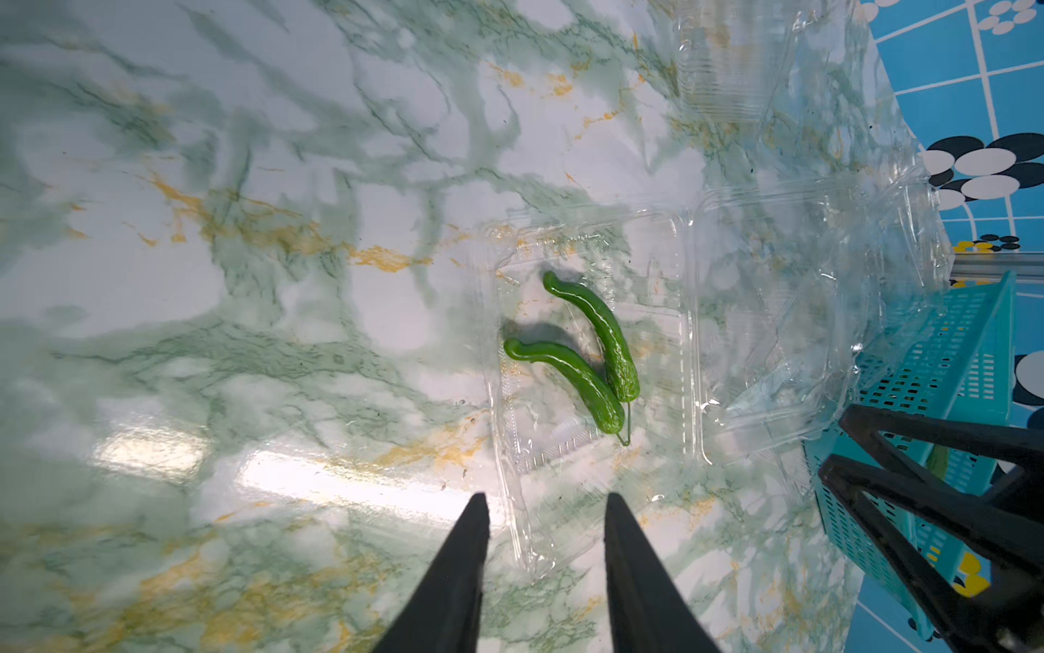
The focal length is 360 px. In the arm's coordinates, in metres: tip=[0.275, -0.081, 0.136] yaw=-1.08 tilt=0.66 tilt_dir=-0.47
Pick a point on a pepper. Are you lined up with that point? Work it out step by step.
Pepper: pixel (556, 355)
Going straight down, the gripper lands at: (416, 383)
Gap right in the image ≈ 0.082 m
Gap up in the image ≈ 0.007 m
Image right, in the arm's axes = (cos(yaw), sin(yaw)) = (cos(-1.08), sin(-1.08)) = (0.471, -0.882)
Image up, in the arm's axes = (-sin(yaw), cos(yaw)) = (0.882, 0.471)
Move = gap right × image right + gap up × image up = 0.082 × (0.471, -0.882) + 0.007 × (0.882, 0.471) = (0.045, -0.069) m
Goal = tip + move = (0.275, -0.081) + (0.045, -0.069) = (0.320, -0.150) m
Length of the move = √(0.045² + (-0.069)²) = 0.082 m
Lined up (within 0.02 m)? 0.082 ≥ 0.02, so no
